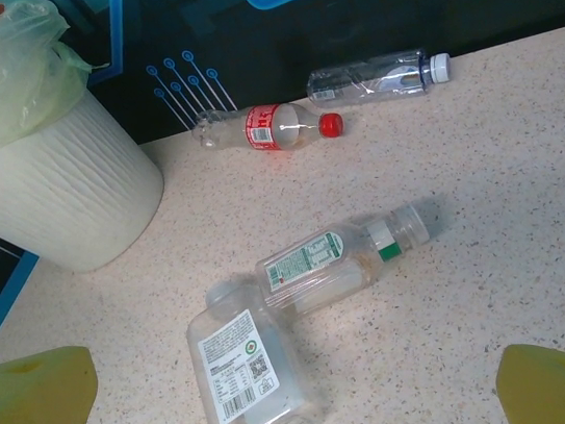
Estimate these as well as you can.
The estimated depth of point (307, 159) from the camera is 54.3 centimetres.
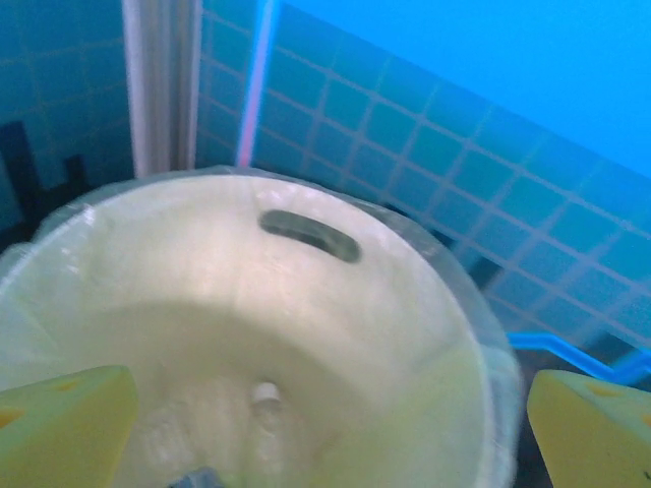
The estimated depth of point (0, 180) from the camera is 28.1 centimetres.
